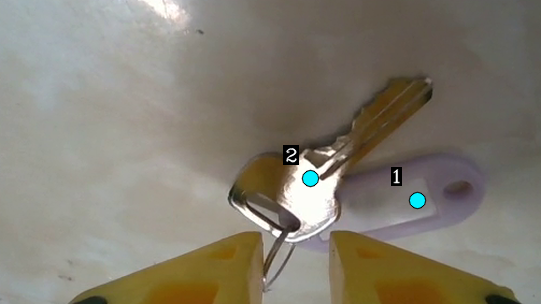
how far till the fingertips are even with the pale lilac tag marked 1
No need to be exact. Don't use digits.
one centimetre
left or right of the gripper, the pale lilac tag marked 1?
right
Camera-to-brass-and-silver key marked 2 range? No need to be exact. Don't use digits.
nine centimetres
